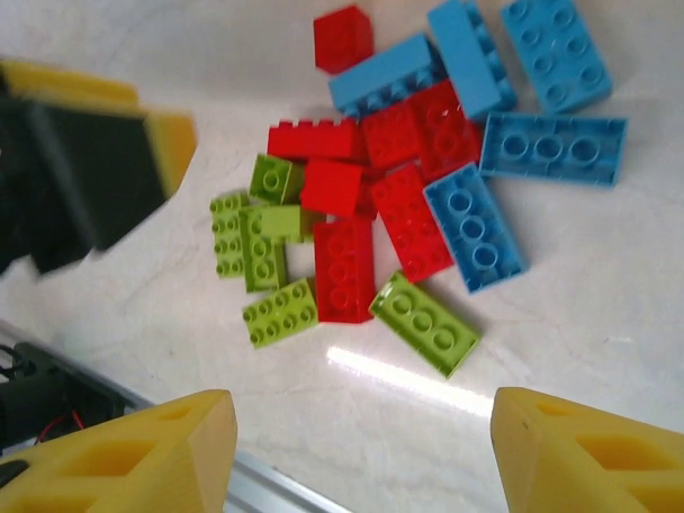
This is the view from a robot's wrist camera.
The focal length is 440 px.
Vertical direction of the light-blue brick at (476, 69) from the green lego at (411, 313) in the frame: up
to line up with the gripper, the green lego at (411, 313) should go in the frame to the left.
Horizontal centring requires the light-blue brick at (476, 69) to move toward the left.
